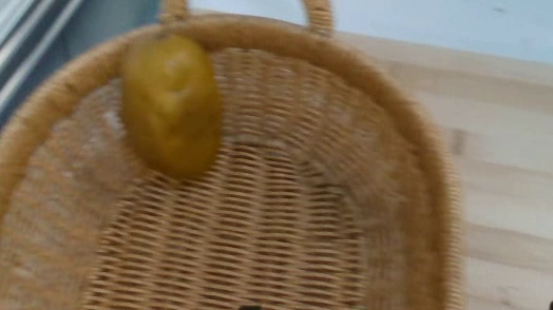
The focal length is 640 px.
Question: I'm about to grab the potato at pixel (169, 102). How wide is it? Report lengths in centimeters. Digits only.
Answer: 6.0

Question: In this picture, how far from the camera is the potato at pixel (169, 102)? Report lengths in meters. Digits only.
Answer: 0.365

